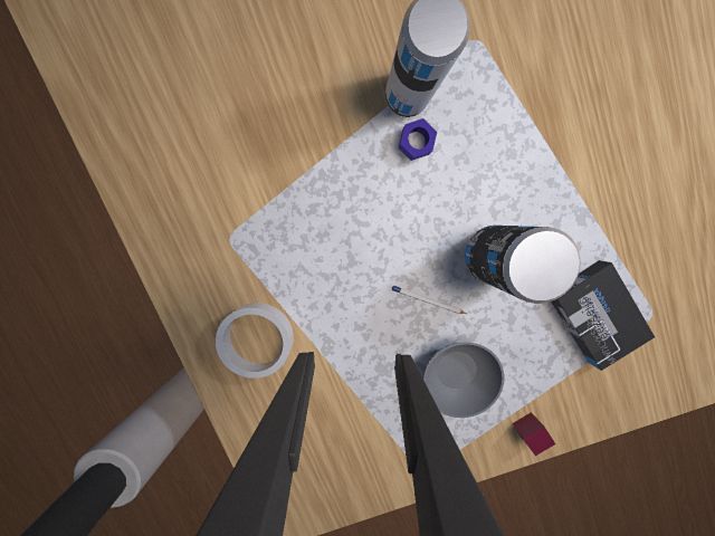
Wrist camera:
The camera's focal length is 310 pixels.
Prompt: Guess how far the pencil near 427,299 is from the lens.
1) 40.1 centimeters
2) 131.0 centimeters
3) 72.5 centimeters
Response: 1

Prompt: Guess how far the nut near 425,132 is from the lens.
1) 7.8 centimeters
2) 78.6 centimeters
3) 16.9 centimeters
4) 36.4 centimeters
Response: 4

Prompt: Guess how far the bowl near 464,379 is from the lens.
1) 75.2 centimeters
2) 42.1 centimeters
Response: 2

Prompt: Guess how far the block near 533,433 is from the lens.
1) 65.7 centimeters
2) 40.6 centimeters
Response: 2

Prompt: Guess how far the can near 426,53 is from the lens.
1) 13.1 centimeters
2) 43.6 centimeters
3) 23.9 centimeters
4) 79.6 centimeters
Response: 3

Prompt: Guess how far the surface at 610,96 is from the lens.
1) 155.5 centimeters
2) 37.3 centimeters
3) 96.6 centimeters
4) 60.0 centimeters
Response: 2

